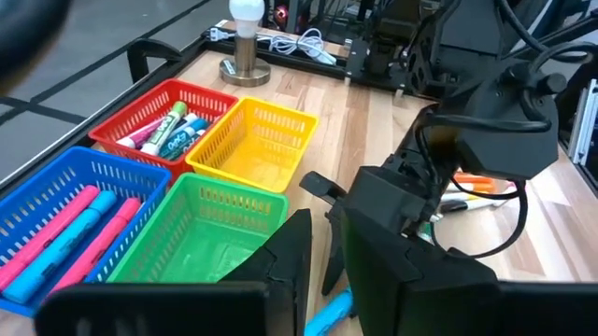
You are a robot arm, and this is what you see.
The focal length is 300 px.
**If a tape measure were stretched from the green marker at (163, 133) to the pink marker at (28, 253), which way would it unroll in the image, left or right?**
Left

**Tap the pink marker at (28, 253) on its left side, camera view. Does the pink marker at (28, 253) end up closer or farther, relative to the green marker at (163, 133)?**
Closer

